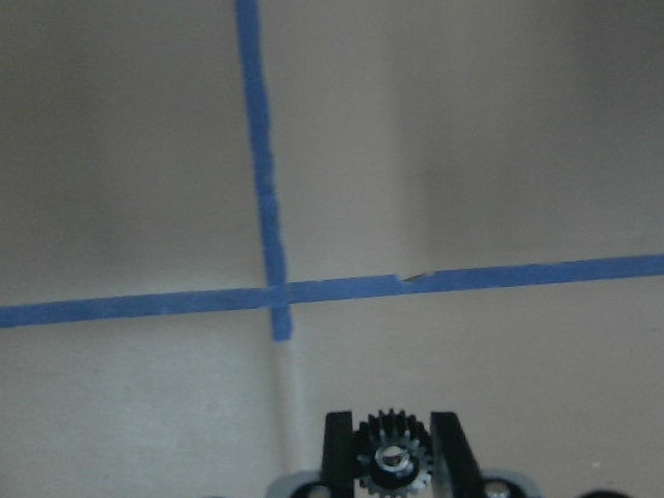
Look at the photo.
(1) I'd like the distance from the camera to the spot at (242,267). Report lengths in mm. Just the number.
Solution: 251
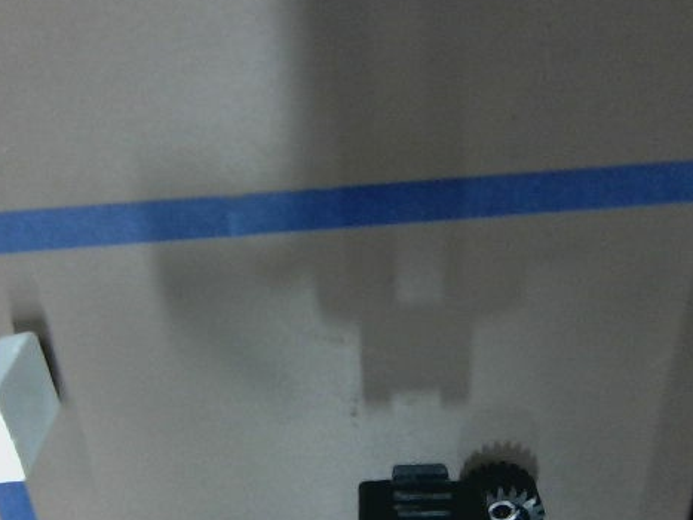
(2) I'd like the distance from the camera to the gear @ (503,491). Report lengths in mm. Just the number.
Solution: 182
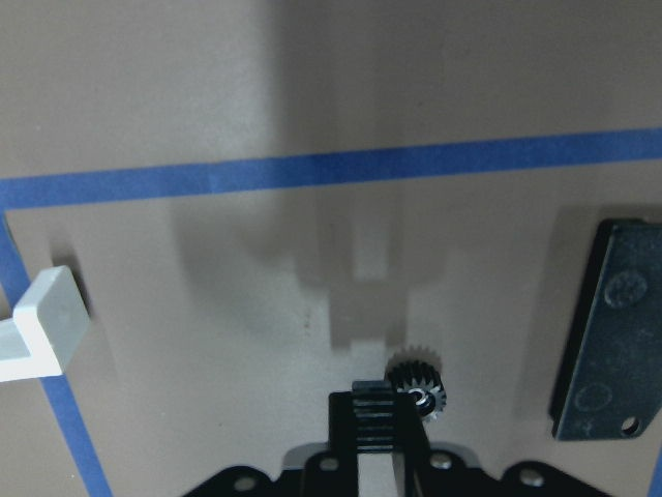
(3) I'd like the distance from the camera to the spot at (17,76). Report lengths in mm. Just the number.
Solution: 134
